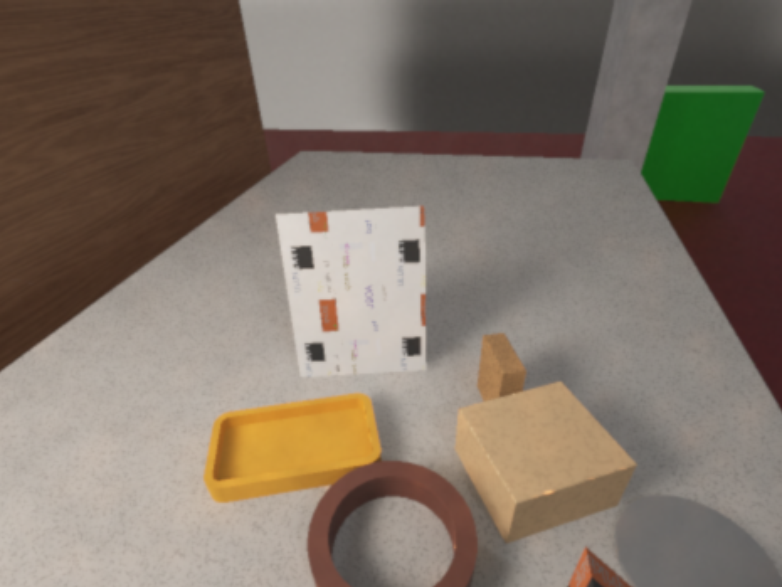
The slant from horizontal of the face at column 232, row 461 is 0°.
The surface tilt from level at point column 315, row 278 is 80°.
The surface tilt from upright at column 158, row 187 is 0°.
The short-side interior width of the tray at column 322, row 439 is 6 cm.
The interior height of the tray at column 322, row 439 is 1 cm.
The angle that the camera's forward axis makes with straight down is 57°.
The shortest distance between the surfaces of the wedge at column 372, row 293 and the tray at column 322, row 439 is 4 cm.
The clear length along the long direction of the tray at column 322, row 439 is 11 cm.
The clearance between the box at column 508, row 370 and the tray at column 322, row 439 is 9 cm.
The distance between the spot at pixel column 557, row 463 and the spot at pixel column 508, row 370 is 7 cm.
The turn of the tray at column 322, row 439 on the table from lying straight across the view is 10°.
